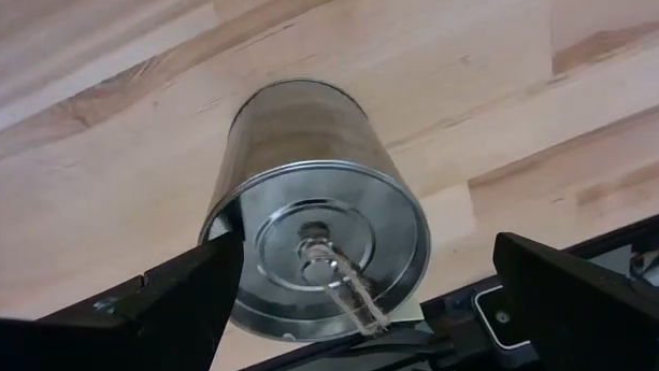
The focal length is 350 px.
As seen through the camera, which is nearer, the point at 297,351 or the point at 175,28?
the point at 175,28

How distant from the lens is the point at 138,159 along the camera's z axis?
0.594 ft

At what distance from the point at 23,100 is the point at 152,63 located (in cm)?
6.1

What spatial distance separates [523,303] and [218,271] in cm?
7.9

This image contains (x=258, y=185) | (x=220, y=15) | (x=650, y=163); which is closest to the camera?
(x=258, y=185)

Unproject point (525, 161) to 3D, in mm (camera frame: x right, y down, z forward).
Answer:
(121, -15, 211)

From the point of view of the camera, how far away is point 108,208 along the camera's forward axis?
19.2 centimetres

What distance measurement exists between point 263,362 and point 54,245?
168mm

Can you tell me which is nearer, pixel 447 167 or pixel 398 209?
pixel 398 209

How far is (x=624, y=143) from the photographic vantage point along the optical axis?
21.4 cm

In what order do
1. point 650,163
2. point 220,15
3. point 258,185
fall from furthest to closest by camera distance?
point 650,163
point 220,15
point 258,185

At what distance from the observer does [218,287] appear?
0.09 m

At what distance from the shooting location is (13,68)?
153 mm

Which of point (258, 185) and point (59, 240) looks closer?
point (258, 185)

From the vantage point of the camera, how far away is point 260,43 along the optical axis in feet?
0.52

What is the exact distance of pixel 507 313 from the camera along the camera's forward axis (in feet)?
0.78

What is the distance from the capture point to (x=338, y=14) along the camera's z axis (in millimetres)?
157

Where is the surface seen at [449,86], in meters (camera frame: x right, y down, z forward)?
(0.063, -0.052, 0.181)

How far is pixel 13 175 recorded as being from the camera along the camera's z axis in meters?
0.18

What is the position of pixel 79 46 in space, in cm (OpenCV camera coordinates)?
(-10.8, -6.0, 15.2)

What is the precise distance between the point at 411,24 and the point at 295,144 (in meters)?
0.10

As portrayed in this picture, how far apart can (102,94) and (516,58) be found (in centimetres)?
20.3

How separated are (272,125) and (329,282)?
6.0cm
